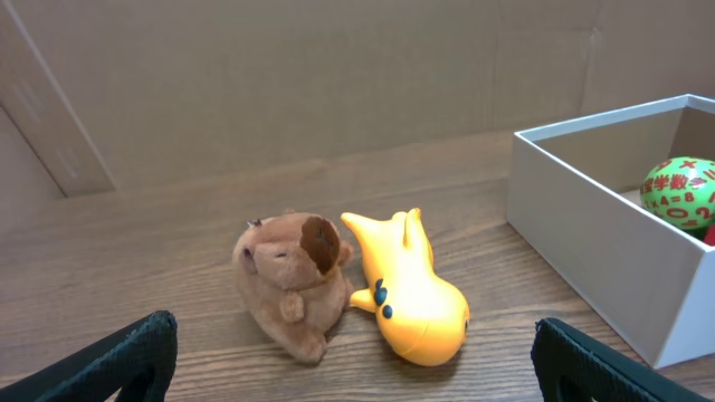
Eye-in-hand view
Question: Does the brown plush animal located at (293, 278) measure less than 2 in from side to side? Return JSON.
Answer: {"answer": false}

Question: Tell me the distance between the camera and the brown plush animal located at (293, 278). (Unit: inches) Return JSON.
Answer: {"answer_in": 9.7}

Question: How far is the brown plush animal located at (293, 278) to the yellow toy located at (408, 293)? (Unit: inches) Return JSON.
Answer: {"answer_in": 3.1}

